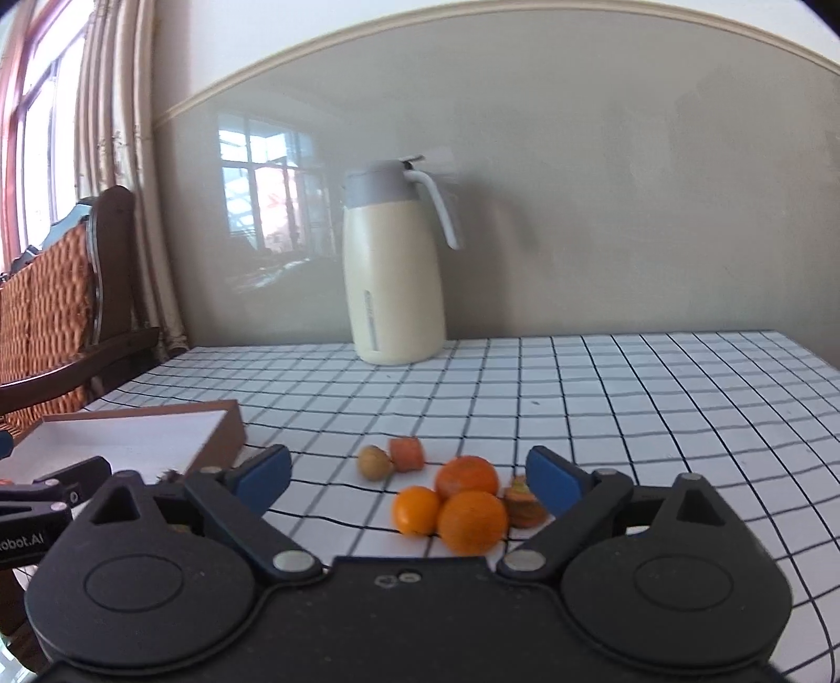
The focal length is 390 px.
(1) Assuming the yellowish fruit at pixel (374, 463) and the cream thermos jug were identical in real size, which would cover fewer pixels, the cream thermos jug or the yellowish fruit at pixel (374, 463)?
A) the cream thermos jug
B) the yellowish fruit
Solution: A) the cream thermos jug
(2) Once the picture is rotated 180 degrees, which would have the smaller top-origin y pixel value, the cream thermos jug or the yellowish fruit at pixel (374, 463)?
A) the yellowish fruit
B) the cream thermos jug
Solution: A) the yellowish fruit
